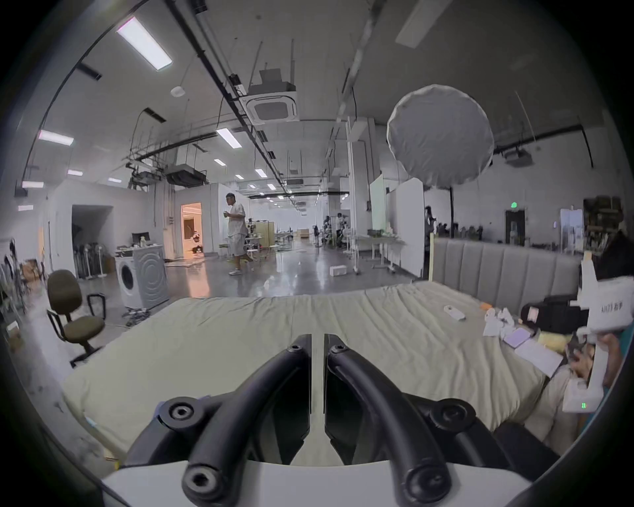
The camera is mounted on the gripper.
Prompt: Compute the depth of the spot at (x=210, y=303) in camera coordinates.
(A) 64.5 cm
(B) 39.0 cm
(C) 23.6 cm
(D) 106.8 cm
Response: (D) 106.8 cm

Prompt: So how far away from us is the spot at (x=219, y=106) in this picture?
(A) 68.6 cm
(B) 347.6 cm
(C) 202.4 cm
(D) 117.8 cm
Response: (B) 347.6 cm

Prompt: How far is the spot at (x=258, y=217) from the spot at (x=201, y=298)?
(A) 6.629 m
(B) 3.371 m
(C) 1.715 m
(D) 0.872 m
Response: (A) 6.629 m

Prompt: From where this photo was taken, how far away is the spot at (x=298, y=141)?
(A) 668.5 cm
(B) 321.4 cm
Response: (A) 668.5 cm

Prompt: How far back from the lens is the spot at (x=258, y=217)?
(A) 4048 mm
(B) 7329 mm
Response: (B) 7329 mm

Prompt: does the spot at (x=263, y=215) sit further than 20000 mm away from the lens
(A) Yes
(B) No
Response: (B) No

